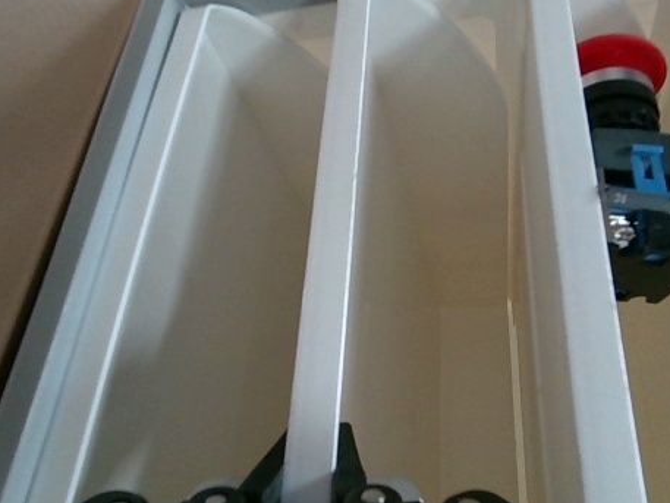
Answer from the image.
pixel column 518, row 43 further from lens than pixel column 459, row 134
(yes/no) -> no
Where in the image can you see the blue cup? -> not visible
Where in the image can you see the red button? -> column 620, row 62
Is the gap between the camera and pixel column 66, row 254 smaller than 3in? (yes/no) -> no
